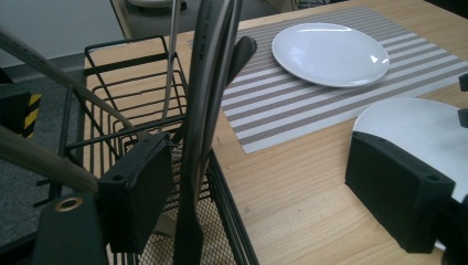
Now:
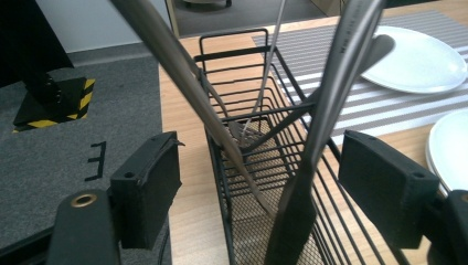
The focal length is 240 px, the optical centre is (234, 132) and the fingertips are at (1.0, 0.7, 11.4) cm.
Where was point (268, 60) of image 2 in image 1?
[168, 67]
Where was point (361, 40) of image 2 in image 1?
[221, 43]
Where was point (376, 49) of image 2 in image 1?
[241, 51]
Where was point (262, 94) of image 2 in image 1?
[166, 105]
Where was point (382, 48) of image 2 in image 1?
[246, 50]
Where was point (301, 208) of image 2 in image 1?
[189, 232]
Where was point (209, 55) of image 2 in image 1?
[103, 67]
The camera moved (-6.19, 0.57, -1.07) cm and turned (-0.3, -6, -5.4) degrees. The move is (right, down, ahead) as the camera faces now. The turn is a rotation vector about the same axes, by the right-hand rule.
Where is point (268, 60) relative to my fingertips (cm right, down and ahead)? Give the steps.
Match in image 1: (168, 67)
Lens distortion: small
Corrected for the turn = (168, 67) rotated by (0.3, 6, 5.4) degrees = (201, 62)
Shift in x = 201 − 268 = -67 px
Pixels from centre = 201 − 234 = -33 px
Depth = (focal length × move right − pixels from centre × move ahead) ÷ shift = (240 × (-6.19) − (-33) × (-1.07)) ÷ (-67) = (-1485.6 − 35.31) ÷ (-67) = -1520.91 ÷ (-67) = 22.7 cm
Right of the camera = (x − centre x) × depth ÷ focal length = (268 − 234) × 22.7 ÷ 240 = 3.2 cm
Down from the camera = (y − centre y) × depth ÷ focal length = (60 − 132) × 22.7 ÷ 240 = -6.8 cm
Offset = (right, down, depth) − fingertips = (3.2, -6.8, 22.7) − (1.0, 0.7, 11.4) = (2.2, -7.5, 11.3) cm
Would closing now pinch that exact spot? no
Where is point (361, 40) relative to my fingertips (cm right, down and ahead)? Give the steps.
Match in image 1: (221, 43)
Lens distortion: small
Corrected for the turn = (221, 43) rotated by (0.3, 6, 5.4) degrees = (255, 42)
Shift in x = 255 − 361 = -106 px
Pixels from centre = 255 − 234 = 21 px
Depth = (focal length × move right − pixels from centre × move ahead) ÷ shift = (240 × (-6.19) − 21 × (-1.07)) ÷ (-106) = (-1485.6 − (-22.47)) ÷ (-106) = -1463.13 ÷ (-106) = 13.8 cm
Right of the camera = (x − centre x) × depth ÷ focal length = (361 − 234) × 13.8 ÷ 240 = 7.3 cm
Down from the camera = (y − centre y) × depth ÷ focal length = (40 − 132) × 13.8 ÷ 240 = -5.3 cm
Offset = (right, down, depth) − fingertips = (7.3, -5.3, 13.8) − (1.0, 0.7, 11.4) = (6.3, -6.0, 2.4) cm
Would closing now pinch that exact spot? no
